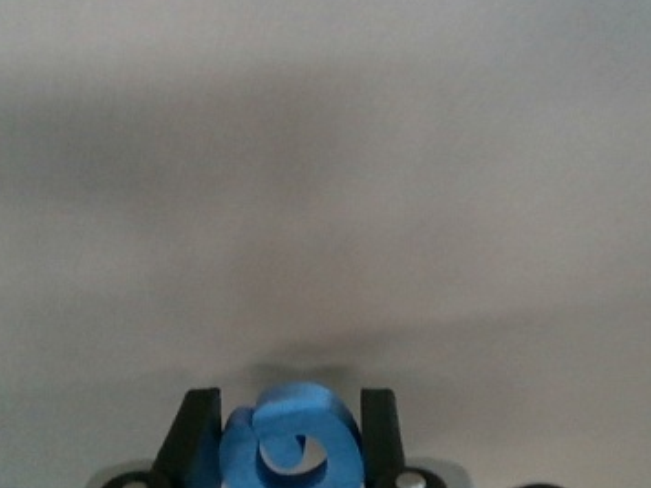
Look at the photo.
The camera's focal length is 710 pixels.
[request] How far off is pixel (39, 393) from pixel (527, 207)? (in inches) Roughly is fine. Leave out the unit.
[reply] 5
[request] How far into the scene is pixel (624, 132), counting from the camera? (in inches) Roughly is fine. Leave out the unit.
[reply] 6
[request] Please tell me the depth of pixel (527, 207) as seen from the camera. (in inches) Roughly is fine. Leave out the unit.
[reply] 7
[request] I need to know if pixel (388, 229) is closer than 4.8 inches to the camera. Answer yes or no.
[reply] no
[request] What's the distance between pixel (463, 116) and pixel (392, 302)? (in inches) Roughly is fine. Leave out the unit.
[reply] 2
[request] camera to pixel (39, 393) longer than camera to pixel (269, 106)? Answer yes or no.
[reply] yes
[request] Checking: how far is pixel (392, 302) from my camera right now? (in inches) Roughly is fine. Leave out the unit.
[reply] 7
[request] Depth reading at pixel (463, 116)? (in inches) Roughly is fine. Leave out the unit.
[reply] 6
